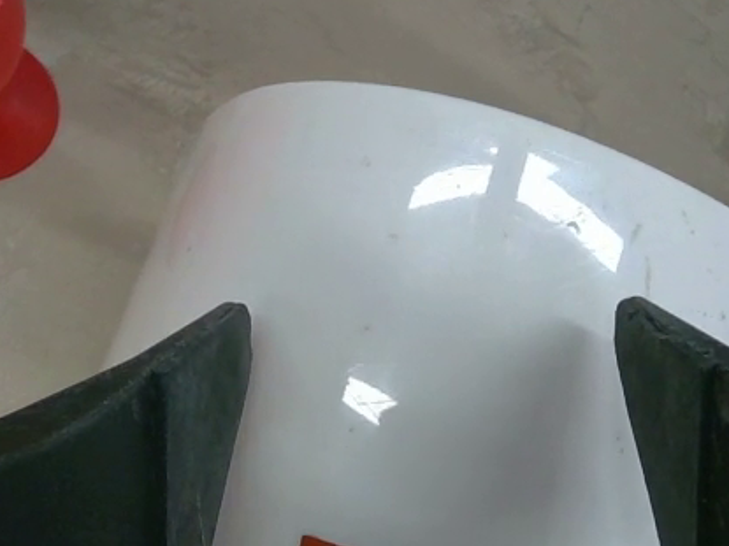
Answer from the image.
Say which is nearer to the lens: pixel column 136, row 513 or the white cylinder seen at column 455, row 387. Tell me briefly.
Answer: It looks like pixel column 136, row 513 is nearer.
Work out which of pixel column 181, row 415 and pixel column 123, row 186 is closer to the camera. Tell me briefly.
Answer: Pixel column 181, row 415 is closer to the camera.
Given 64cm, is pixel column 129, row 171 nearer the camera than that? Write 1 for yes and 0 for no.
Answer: 1
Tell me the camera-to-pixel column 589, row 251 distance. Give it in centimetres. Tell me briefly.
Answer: 15.8cm, roughly.
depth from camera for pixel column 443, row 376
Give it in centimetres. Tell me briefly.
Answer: Somewhere near 15.0cm.
